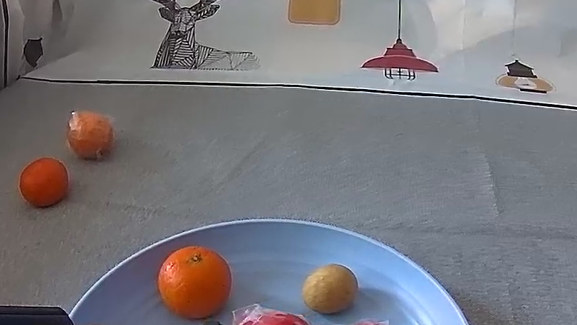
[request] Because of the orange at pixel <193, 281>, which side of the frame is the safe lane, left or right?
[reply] right
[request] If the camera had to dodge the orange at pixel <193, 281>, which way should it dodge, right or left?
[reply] right
